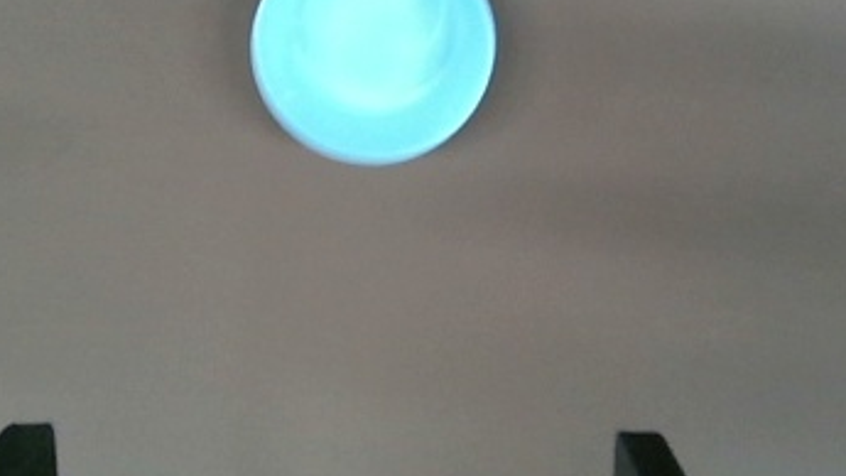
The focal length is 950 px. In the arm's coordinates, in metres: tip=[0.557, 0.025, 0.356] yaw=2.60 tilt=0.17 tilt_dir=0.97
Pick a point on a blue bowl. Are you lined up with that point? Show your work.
Blue bowl: pixel (376, 40)
Where the gripper would land: (384, 26)
Offset right in the image ≈ -0.005 m
Offset up in the image ≈ -0.008 m
Image right, in the arm's axes = (cos(yaw), sin(yaw)) = (cos(2.60), sin(2.60)) = (-0.857, 0.516)
Image up, in the arm's axes = (-sin(yaw), cos(yaw)) = (-0.516, -0.857)
Move = offset right × image right + offset up × image up = -0.005 × (-0.857, 0.516) + (-0.008) × (-0.516, -0.857) = (0.008, 0.004) m
Goal = tip + move = (0.557, 0.025) + (0.008, 0.004) = (0.565, 0.029) m
Distance to move = √(0.008² + 0.004²) = 0.009 m
Lined up (within 0.02 m)? 0.009 < 0.02, so yes
